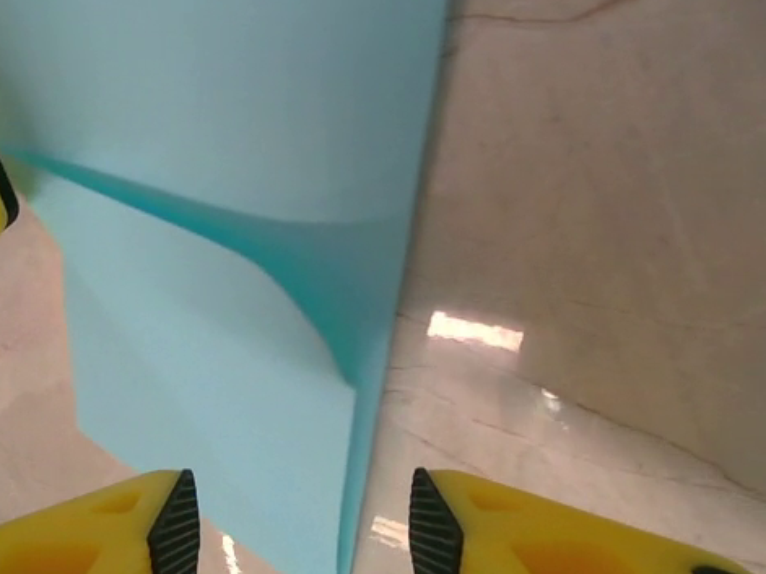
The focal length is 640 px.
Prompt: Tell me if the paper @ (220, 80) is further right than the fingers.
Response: No

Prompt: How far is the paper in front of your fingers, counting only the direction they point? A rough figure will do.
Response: Roughly 6 centimeters

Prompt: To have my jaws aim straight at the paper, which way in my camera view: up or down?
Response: Up

